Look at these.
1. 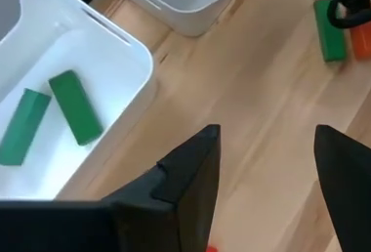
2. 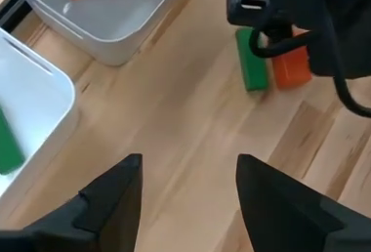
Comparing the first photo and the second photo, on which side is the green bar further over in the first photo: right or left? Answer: Right
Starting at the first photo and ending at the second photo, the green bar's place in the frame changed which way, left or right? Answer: Left
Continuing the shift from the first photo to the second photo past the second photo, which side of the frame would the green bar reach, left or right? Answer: Left
